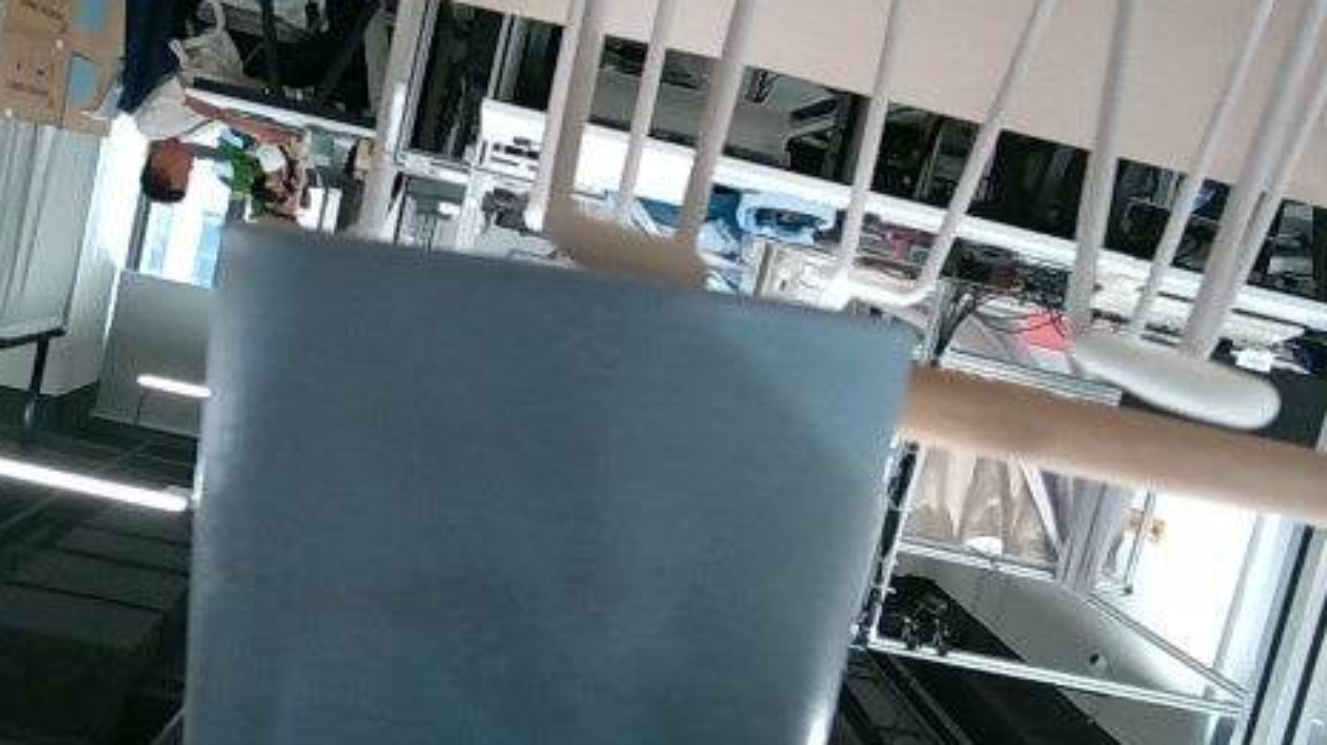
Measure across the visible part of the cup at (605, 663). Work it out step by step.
Physical size ≈ 6.3 cm
Endpoints: (189, 620), (836, 687)
Size in pixels = √((836 - 189)² + (687 - 620)²) = 650 px
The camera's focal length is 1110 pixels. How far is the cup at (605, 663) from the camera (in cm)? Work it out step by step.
Distance from the camera = focal length · physical size / size in pixels = 1110 · 6.3 / 650 = 10.8 cm
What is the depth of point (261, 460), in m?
0.10
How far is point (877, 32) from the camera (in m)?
0.66
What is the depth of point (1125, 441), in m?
0.19
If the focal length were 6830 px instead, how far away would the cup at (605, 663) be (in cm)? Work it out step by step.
Distance from the camera = focal length · physical size / size in pixels = 6830 · 6.3 / 650 = 66.2 cm
